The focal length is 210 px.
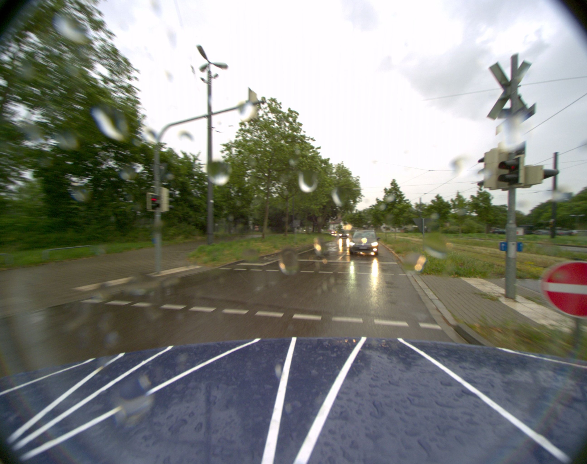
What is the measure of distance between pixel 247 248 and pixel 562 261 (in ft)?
57.1

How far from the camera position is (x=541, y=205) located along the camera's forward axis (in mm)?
75368

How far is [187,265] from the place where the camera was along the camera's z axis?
31.5ft

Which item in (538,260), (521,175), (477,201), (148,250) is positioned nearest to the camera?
(521,175)

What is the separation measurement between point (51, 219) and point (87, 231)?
7.52 metres

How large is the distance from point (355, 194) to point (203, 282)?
3758 cm

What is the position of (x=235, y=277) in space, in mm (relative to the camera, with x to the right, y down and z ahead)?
(-2205, 1600, 7707)

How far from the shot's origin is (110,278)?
7.16m

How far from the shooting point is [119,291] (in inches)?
234

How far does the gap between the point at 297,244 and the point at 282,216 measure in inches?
1088

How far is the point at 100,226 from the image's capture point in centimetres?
1485

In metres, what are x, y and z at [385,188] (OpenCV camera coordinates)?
(12.85, -6.49, 29.04)

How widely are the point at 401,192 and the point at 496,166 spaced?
18299mm

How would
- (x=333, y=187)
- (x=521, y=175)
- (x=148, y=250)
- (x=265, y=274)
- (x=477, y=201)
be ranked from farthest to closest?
(x=333, y=187) > (x=477, y=201) > (x=148, y=250) > (x=265, y=274) > (x=521, y=175)

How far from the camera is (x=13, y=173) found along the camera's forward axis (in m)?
20.3

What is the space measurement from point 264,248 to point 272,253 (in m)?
2.03

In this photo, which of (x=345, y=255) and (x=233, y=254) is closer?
(x=233, y=254)

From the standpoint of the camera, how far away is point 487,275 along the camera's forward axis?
6.60 meters

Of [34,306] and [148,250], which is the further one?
[148,250]

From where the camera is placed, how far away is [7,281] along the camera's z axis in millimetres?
6415

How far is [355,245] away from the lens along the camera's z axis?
1375 cm

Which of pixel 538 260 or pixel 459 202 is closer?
pixel 538 260

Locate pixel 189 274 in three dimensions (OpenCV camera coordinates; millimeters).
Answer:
(-4156, 1590, 8141)
